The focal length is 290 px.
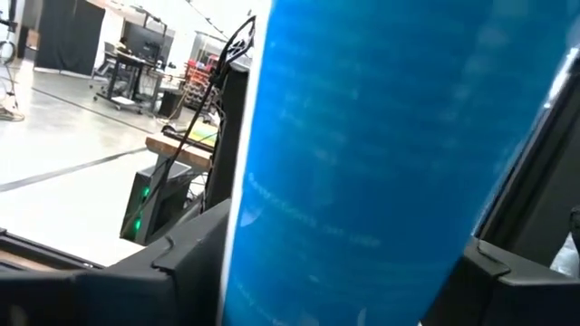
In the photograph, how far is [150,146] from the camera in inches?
54.57

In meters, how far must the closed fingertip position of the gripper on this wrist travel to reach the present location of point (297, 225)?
0.047

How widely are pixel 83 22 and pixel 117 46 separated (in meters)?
0.666

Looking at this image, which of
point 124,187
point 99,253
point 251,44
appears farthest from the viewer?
point 124,187

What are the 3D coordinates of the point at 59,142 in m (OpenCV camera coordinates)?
(-2.309, -0.227, 2.880)

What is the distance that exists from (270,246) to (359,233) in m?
0.021

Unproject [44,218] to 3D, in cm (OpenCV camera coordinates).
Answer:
(-49.1, 10.6, 57.6)

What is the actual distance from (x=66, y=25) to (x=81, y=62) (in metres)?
0.544

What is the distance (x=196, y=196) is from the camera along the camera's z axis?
7.343ft

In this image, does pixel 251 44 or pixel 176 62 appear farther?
pixel 176 62

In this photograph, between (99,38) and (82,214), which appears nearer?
(82,214)

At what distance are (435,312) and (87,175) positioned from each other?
3017 mm

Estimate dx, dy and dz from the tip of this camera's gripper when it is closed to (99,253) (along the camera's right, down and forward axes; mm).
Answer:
(-369, 144, 432)

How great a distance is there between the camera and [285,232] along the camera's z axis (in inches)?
2.57

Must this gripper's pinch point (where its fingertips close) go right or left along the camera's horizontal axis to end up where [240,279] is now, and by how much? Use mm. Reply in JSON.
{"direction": "left", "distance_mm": 23}

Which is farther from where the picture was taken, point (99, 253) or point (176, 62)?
point (176, 62)

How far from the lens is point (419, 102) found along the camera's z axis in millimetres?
52

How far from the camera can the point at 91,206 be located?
2.116 metres

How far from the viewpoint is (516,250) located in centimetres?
38.2

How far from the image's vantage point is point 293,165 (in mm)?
62

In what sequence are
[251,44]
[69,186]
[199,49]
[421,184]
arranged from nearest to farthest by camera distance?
[421,184] → [251,44] → [69,186] → [199,49]

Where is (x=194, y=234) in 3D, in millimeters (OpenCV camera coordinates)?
(-25, 18, 75)

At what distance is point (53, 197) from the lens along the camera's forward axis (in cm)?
203.5

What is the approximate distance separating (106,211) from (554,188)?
2.435 meters

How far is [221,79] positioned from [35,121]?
150.68 inches

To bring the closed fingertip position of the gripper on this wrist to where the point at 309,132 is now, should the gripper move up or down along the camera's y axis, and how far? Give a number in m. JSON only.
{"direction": "up", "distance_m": 0.026}

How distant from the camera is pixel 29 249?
18.74 inches
